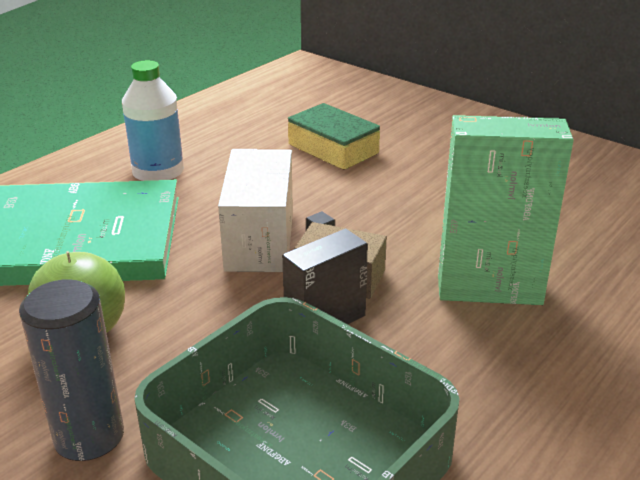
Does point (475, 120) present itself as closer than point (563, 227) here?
Yes

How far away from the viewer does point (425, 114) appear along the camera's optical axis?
112.4 centimetres

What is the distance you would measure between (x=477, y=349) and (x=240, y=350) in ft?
0.680

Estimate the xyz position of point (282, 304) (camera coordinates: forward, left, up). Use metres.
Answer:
(0.677, 0.031, -0.053)

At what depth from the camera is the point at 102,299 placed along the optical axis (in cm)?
68.7

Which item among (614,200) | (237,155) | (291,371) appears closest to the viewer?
(291,371)

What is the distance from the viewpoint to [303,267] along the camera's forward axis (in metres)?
0.676

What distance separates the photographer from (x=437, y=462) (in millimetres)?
575

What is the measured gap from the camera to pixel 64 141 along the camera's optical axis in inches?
98.87

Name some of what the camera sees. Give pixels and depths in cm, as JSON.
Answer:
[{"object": "box", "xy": [329, 275], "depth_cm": 69.5}]

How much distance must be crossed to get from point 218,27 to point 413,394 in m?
2.998

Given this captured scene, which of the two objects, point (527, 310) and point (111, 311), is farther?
point (527, 310)

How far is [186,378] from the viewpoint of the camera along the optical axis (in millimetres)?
628

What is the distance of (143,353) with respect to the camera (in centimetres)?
71.0

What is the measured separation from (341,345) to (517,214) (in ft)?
0.645

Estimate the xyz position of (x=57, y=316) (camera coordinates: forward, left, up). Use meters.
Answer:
(0.538, 0.173, -0.050)

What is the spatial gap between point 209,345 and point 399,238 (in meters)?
0.295

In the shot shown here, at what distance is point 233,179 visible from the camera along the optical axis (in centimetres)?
81.3
